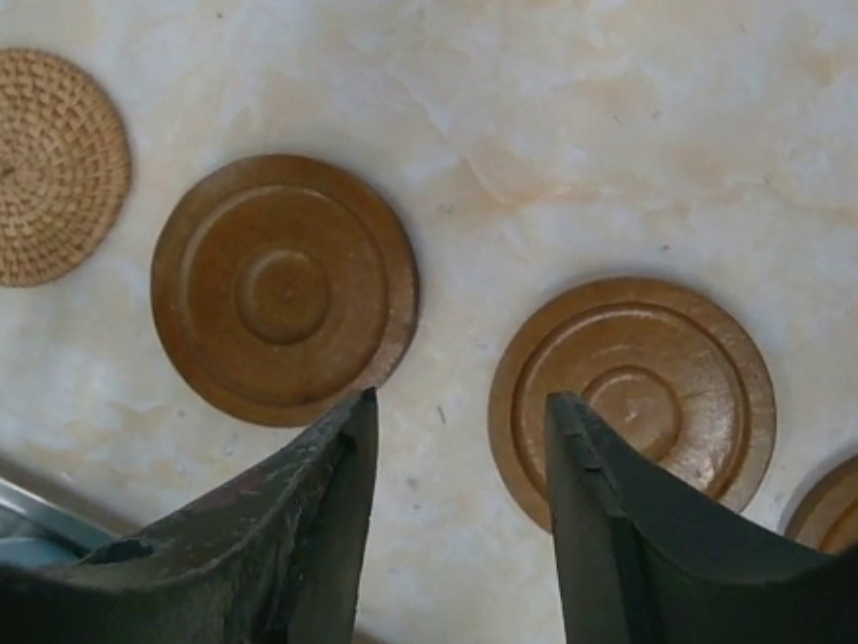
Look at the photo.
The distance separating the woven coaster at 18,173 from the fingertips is 26.2 centimeters.
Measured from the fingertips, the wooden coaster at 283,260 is 17.7 centimeters away.
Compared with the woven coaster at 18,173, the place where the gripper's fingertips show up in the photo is lower.
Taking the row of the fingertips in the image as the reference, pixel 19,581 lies below it.
